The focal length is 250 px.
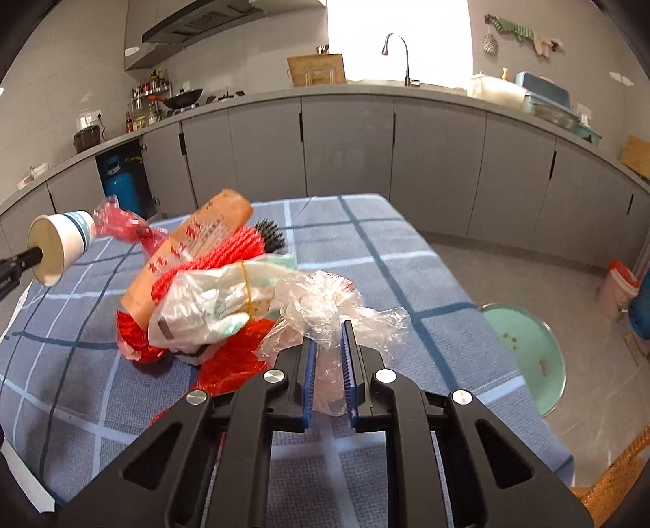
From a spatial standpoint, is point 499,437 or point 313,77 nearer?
point 499,437

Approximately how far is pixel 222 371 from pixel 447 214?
1.212m

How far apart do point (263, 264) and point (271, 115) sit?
45.34 inches

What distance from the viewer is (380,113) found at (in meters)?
0.927

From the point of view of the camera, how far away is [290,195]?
51.01 inches

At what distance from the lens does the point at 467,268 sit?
106.7 cm

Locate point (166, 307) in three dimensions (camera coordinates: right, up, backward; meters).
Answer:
(-0.081, -0.021, -0.108)

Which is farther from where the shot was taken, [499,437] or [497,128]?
[497,128]

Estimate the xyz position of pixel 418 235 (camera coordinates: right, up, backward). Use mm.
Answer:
(142, 48, -365)

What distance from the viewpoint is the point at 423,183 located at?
1061 millimetres

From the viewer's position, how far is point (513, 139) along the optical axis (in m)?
0.778

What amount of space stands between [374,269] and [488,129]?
1.025 meters

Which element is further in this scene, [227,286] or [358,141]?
[358,141]

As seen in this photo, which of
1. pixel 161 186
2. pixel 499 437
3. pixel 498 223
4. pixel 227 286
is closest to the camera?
pixel 499 437

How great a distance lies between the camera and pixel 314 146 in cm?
110.1

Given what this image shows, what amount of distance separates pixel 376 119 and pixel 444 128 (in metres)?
0.302

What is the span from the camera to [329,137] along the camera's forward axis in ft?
3.474

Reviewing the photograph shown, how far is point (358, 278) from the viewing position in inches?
11.28

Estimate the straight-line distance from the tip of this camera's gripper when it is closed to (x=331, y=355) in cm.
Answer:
1.2

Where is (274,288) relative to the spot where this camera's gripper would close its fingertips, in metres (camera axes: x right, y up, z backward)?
(-0.041, 0.020, -0.061)

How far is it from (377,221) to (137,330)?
1.198 ft

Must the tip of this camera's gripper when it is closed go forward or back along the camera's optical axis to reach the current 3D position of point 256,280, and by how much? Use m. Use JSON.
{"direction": "forward", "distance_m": 0.055}

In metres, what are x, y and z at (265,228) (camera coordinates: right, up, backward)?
(-0.076, 0.049, -0.312)

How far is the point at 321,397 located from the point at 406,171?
112.3 cm

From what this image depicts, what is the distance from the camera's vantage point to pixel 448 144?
916mm

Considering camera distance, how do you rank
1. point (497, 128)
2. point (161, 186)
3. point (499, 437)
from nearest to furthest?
point (499, 437) < point (497, 128) < point (161, 186)

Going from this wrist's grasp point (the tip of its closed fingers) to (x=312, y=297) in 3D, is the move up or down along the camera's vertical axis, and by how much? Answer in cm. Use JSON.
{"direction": "up", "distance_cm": 2.1}
